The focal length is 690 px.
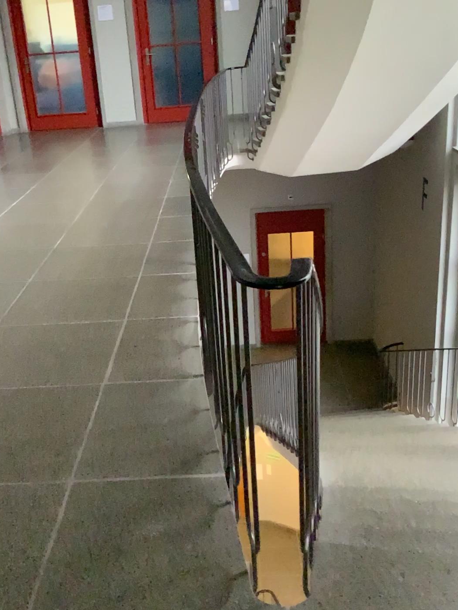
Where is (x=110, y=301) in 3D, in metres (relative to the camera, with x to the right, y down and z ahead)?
(-0.66, -0.02, 3.85)

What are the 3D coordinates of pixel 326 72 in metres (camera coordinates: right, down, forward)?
(0.70, -1.66, 4.95)

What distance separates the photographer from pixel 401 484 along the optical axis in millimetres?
3712

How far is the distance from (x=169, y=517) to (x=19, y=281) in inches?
95.0

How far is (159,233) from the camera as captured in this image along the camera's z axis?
495 cm

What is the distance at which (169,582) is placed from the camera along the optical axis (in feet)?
6.39

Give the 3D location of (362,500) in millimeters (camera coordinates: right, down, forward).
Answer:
(531, 783, 2837)

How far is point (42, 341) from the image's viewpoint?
3.42 metres

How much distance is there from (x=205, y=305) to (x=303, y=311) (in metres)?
0.80

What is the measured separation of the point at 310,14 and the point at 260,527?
3.59 metres

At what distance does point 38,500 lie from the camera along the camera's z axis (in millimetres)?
2284

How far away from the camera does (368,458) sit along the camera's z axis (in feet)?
15.1

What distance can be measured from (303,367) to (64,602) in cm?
90

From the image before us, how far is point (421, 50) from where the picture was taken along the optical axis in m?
4.74

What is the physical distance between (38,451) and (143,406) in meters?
0.47

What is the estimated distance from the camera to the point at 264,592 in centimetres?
190

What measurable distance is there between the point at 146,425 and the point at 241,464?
989 millimetres

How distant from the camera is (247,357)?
1638mm
